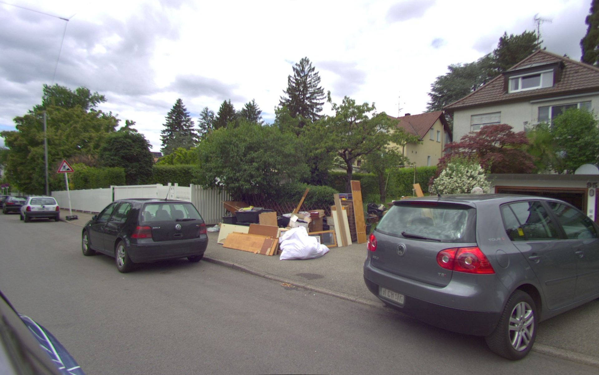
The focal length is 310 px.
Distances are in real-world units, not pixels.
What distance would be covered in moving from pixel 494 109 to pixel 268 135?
2017 cm

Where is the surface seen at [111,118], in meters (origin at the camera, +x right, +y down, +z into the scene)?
(-26.91, -9.69, 45.57)

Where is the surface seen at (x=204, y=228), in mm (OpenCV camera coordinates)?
(-1986, 887, 6816)

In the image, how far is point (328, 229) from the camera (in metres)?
8.12

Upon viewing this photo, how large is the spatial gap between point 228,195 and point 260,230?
5.55 metres

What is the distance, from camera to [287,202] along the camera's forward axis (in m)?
10.7

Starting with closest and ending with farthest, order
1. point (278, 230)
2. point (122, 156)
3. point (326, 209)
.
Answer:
point (278, 230) → point (326, 209) → point (122, 156)

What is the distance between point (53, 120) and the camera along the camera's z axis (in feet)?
117

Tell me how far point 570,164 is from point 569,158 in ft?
7.22

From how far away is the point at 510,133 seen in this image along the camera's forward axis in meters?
12.6

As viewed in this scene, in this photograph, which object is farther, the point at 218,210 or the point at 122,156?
the point at 122,156

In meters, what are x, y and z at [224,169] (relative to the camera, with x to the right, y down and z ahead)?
(-2.45, -0.57, 10.85)

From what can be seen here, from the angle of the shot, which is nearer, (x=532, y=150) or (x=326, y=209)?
(x=326, y=209)

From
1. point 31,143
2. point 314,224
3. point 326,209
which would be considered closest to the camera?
point 314,224

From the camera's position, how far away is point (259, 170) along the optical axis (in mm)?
9998

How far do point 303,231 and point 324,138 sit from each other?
648cm

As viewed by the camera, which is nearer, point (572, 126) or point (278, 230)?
point (278, 230)

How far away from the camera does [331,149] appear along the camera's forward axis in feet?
43.7

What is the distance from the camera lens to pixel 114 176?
67.5 feet

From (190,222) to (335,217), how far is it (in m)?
3.78

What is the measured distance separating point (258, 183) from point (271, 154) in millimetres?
1019

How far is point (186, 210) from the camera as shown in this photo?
22.3 ft

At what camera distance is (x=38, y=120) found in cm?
3564
